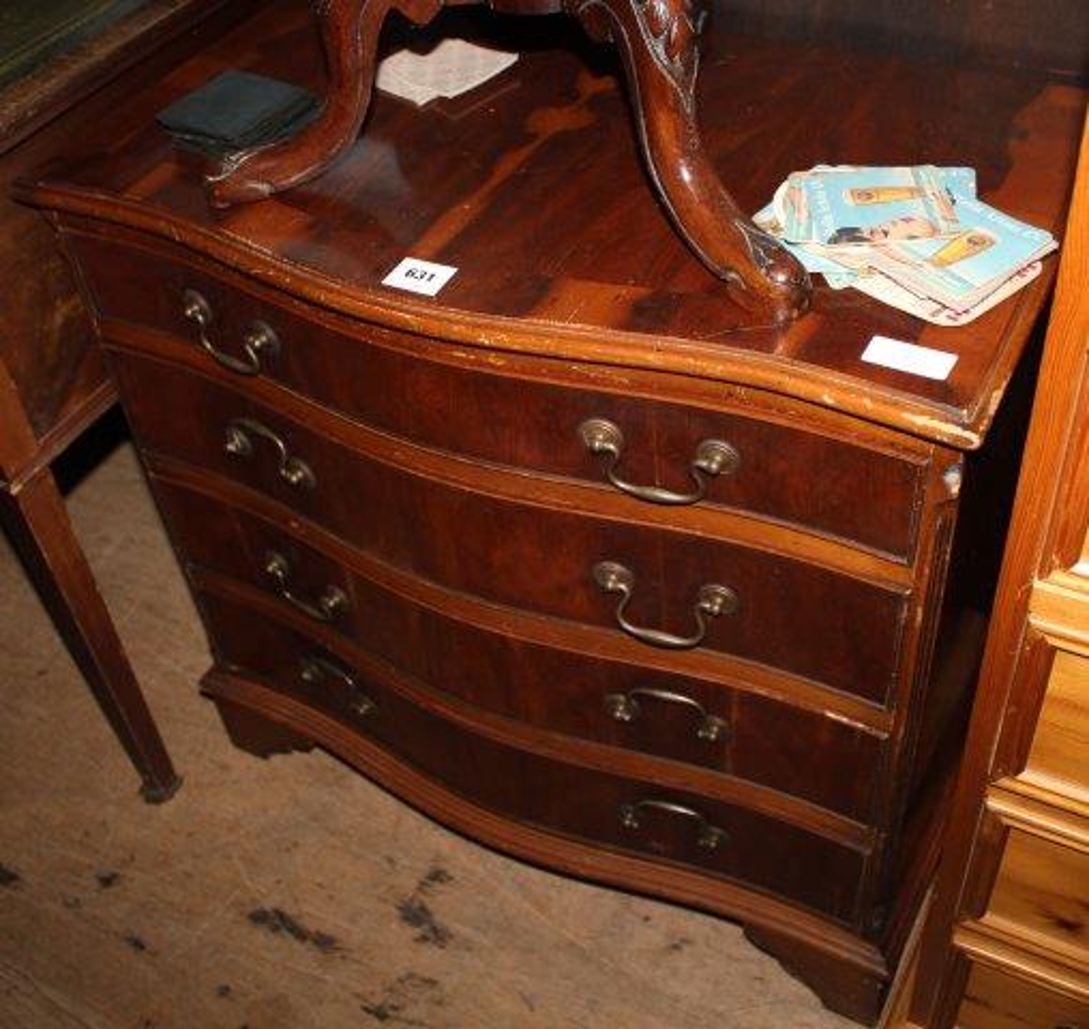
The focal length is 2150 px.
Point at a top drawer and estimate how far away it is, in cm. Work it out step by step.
Pixel: (521, 404)
Opposite edges: (84, 275), (914, 513)
Size in pixels = sqrt((914 - 84)^2 + (513 - 275)^2) = 863 px
True size ≈ 63.9 cm
Depth = focal length * true size / size in pixels = 2150 * 63.9 / 863 = 159.2 cm
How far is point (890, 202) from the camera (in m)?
1.57
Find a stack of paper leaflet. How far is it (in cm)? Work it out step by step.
Pixel: (907, 239)
Opposite edges: (768, 204), (1038, 269)
Size in pixels = sqrt((1038 - 768)^2 + (269 - 204)^2) = 278 px
True size ≈ 20.0 cm
Depth = focal length * true size / size in pixels = 2150 * 20.0 / 278 = 154.7 cm
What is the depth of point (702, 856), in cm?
189.3
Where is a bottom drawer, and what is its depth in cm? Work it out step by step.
Pixel: (543, 779)
Opposite edges: (215, 644), (852, 901)
Size in pixels = sqrt((852 - 215)^2 + (901 - 644)^2) = 687 px
True size ≈ 60.9 cm
Depth = focal length * true size / size in pixels = 2150 * 60.9 / 687 = 190.6 cm
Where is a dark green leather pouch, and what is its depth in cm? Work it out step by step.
Pixel: (239, 112)
Opposite edges: (159, 123), (318, 101)
Size in pixels = sqrt((318 - 159)^2 + (123 - 101)^2) = 161 px
True size ≈ 12.9 cm
Depth = focal length * true size / size in pixels = 2150 * 12.9 / 161 = 172.3 cm
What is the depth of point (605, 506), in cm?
161.8
